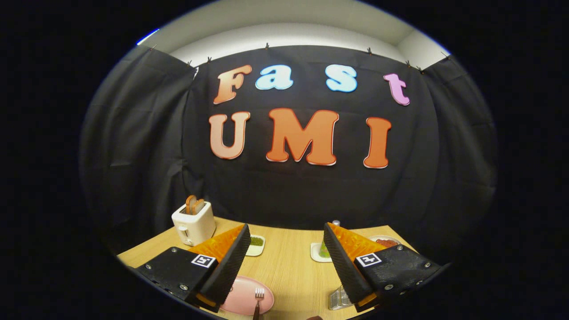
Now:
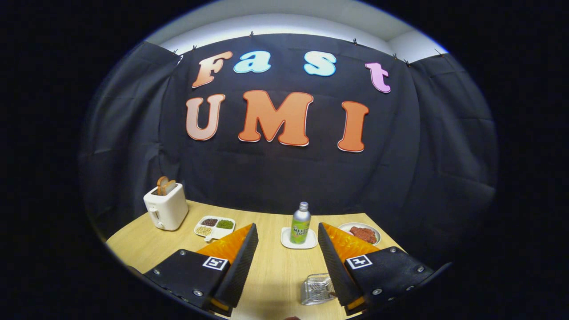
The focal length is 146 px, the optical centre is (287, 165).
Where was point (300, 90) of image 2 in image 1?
[325, 108]
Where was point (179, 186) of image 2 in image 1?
[208, 204]
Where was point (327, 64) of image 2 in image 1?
[348, 79]
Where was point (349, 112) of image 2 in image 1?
[373, 128]
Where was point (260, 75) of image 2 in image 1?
[284, 92]
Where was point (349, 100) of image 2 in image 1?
[373, 116]
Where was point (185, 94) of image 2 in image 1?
[206, 110]
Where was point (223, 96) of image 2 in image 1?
[248, 114]
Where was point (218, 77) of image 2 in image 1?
[240, 93]
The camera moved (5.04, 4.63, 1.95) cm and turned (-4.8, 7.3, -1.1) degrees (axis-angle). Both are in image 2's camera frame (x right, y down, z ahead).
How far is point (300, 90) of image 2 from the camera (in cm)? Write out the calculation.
In image 1: (325, 108)
Lens distortion: too large to triangulate
Estimated depth: about 64.4 cm
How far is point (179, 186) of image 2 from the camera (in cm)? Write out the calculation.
In image 1: (208, 204)
Lens distortion: too large to triangulate
Estimated depth: about 52.8 cm
